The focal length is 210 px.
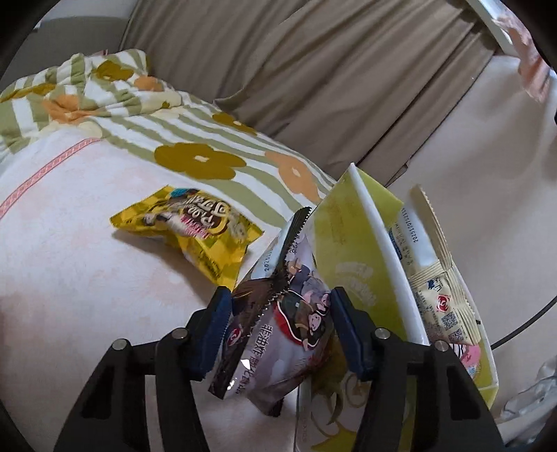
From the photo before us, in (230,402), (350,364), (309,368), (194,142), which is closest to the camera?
(350,364)

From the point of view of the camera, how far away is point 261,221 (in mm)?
518

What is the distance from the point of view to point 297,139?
1.168 metres

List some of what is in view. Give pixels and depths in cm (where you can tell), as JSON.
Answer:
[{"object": "yellow snack bag", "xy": [188, 223]}, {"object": "dark purple snack bag", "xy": [289, 320], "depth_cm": 9.6}, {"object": "yellow-green box", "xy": [351, 236], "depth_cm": 17.5}]

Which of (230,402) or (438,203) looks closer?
(230,402)

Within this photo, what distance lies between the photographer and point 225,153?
66.8cm

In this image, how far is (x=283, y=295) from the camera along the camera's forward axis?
10.1 centimetres

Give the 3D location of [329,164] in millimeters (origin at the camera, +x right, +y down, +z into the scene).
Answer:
(324, -461, 1267)

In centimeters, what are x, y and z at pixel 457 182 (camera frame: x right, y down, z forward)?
(94.2, -28.7, 79.5)

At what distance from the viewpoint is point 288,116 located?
1.104m

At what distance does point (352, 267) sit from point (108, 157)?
0.304 metres

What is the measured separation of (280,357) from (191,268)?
0.427ft

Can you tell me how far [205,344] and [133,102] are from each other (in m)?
0.882

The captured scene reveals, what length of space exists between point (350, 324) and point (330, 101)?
125.4cm

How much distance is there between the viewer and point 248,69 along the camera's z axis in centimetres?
86.9

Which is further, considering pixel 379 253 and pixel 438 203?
pixel 438 203

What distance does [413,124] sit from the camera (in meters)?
1.020

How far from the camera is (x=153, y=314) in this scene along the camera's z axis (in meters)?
0.139
